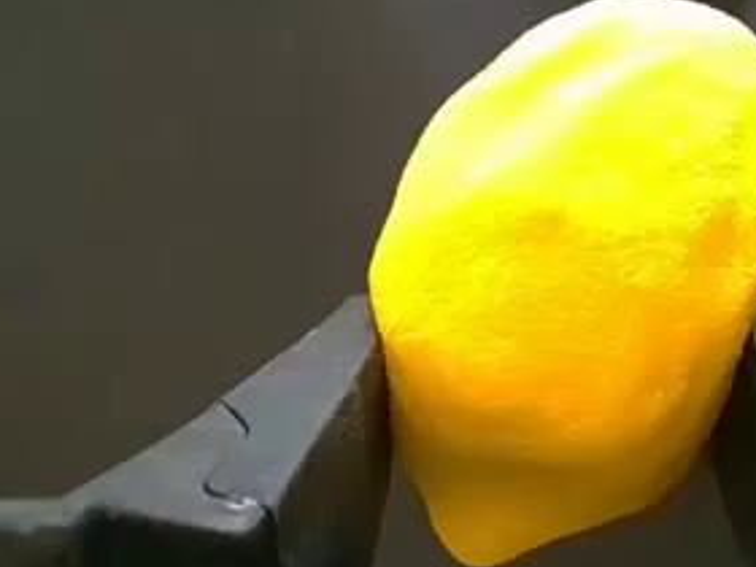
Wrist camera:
- To set a sponge in the opposite half of the image from the yellow lemon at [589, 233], should the robot put it in the right or left half?
- left
- Is the yellow lemon most distant from the left or right edge of the photo?
- left
